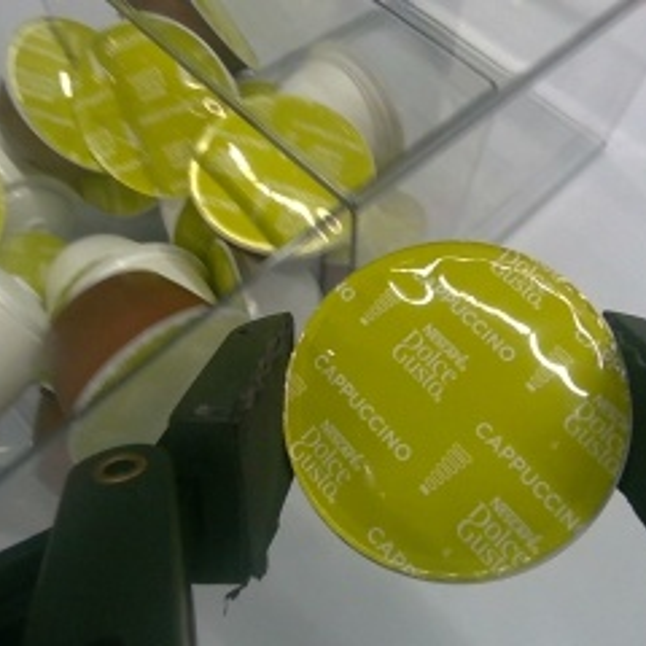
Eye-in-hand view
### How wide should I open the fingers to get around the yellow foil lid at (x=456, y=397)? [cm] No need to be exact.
5

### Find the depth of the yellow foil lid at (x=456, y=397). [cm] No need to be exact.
9

